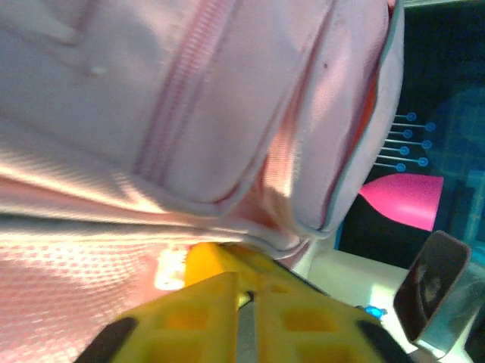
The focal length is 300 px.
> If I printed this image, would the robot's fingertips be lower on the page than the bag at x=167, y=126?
Yes.
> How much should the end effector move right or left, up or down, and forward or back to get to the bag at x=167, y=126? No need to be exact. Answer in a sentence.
Shift 1 inch to the left, 2 inches up and 1 inch forward.
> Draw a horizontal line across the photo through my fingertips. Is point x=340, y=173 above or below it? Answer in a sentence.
Point x=340, y=173 appears above the fingertips in the photo.
